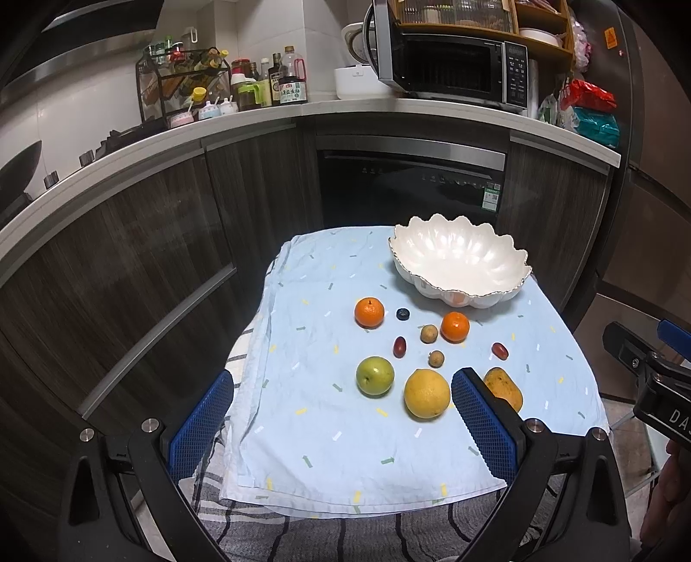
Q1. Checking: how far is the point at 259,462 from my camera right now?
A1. 24.3 centimeters

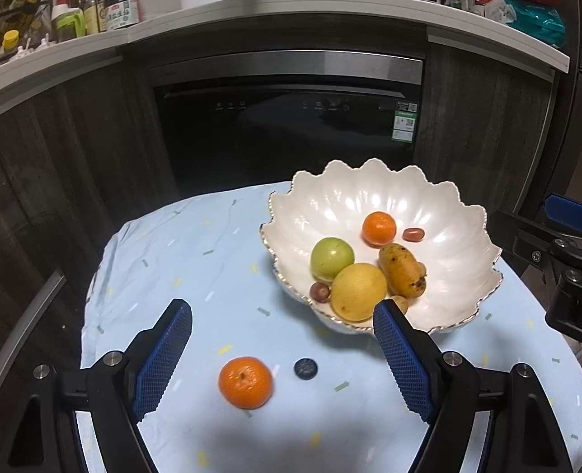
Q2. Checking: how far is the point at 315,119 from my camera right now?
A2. 52.5 centimeters

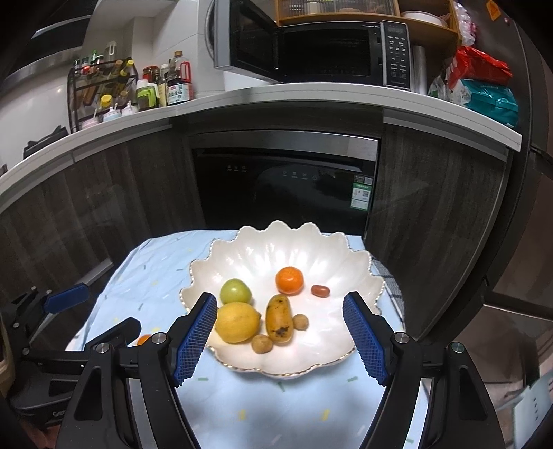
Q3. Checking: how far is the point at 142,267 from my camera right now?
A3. 39.4 centimeters

